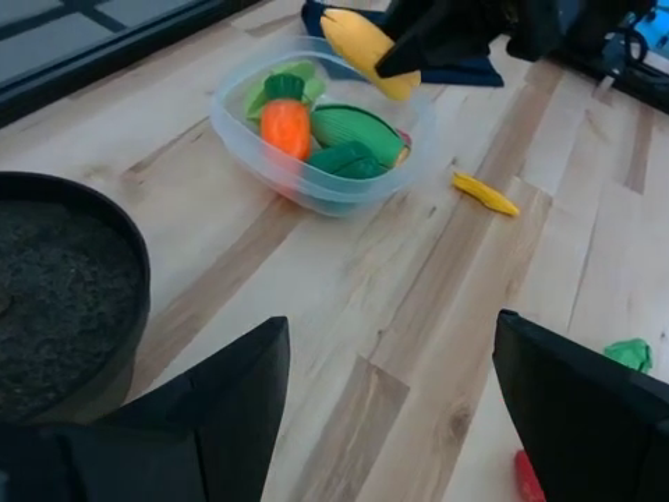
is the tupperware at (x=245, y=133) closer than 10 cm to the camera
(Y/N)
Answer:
N
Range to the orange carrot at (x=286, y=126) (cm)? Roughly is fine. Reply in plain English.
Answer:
It's 35 cm away.
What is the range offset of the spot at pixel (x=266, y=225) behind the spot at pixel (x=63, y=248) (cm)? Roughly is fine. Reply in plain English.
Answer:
by 14 cm
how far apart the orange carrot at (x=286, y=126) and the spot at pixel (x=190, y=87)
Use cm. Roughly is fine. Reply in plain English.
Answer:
Best guess: 14 cm.
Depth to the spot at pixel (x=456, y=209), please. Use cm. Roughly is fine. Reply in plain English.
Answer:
The depth is 40 cm.
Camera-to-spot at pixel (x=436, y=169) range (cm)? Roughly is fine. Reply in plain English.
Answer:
The depth is 43 cm.
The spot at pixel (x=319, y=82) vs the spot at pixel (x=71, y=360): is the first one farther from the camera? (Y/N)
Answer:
Y
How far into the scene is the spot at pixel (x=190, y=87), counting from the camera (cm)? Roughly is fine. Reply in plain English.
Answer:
Approximately 42 cm.
